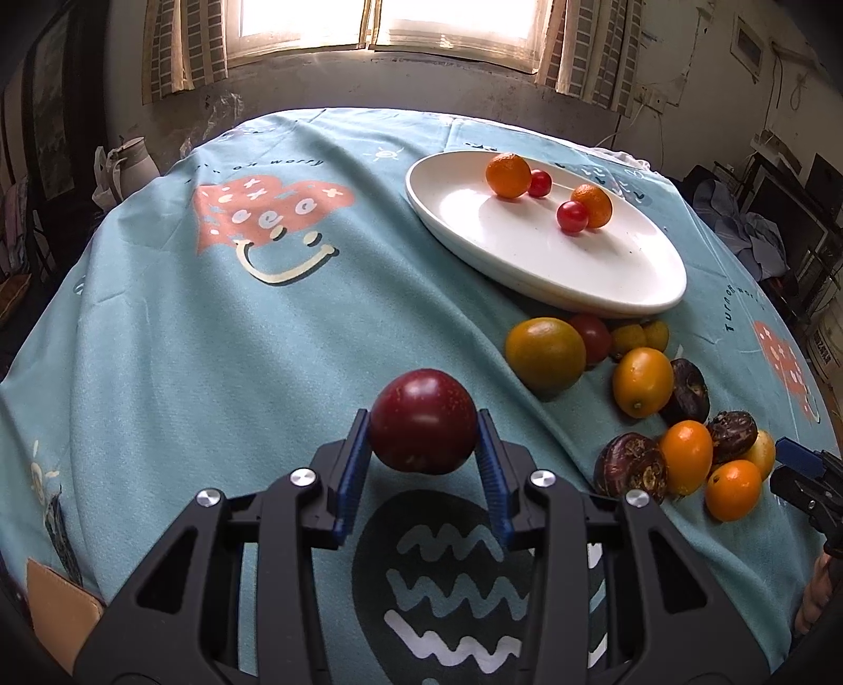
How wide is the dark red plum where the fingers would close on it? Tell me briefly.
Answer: Probably around 0.04 metres.
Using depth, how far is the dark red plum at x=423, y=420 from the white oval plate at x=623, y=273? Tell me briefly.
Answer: 0.23 metres
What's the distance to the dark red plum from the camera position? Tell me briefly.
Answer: Close to 0.10 metres.
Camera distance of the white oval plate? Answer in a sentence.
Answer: The camera is 0.24 metres from the white oval plate.
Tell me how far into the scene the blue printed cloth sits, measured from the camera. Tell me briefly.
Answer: About 0.15 metres.
